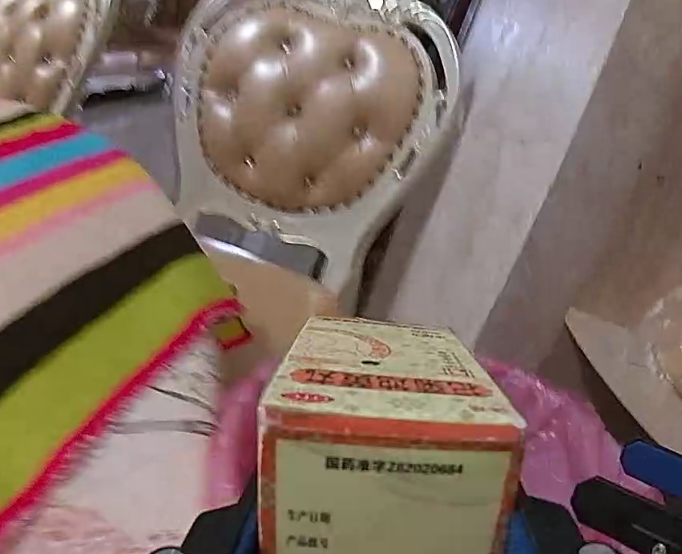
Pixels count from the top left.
the point at (153, 18) depth estimate:
4718 millimeters
the point at (23, 167) depth estimate:
410 millimeters
the point at (248, 260) depth estimate:
939 millimeters
the point at (419, 79) depth estimate:
834 millimeters
